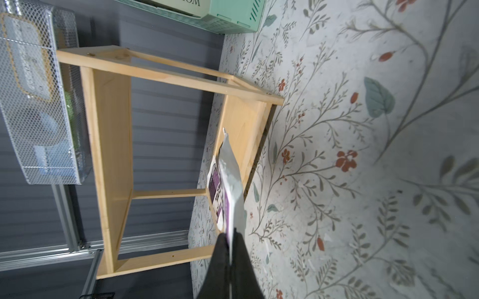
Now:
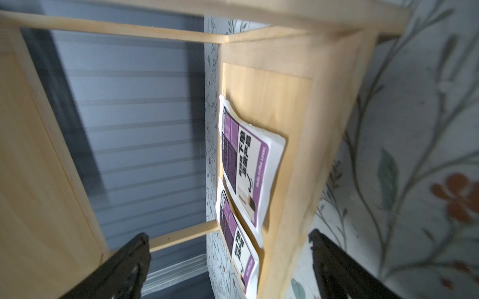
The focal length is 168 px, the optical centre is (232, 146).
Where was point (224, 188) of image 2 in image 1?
[215, 163]
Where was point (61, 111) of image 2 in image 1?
hidden
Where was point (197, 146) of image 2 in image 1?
[198, 138]
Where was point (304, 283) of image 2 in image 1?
[247, 210]
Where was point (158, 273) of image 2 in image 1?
[145, 237]
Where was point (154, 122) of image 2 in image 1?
[171, 113]
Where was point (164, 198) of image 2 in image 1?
[165, 173]
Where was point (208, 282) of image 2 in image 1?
hidden
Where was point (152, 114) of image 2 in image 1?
[172, 107]
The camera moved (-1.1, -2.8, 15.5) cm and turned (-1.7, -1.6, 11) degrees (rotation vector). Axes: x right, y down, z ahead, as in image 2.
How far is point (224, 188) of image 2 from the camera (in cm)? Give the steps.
Match in image 1: (215, 163)
Lens distortion: small
Corrected for the turn = (215, 163) rotated by (1.7, 1.6, -11) degrees = (223, 160)
Shift in y = 160 − 188 = -28 px
Pixels from centre = 160 − 146 = 14 px
Depth = (focal length × move down − pixels from centre × move ahead) / shift = (168 × (-2.8) − 14 × 15.5) / (-28) = (-470.4 − 217) / (-28) = -687.4 / (-28) = 24.6 cm
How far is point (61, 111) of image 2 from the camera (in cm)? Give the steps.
Match in image 1: hidden, so can't triangulate
Estimated depth ≈ 36.2 cm
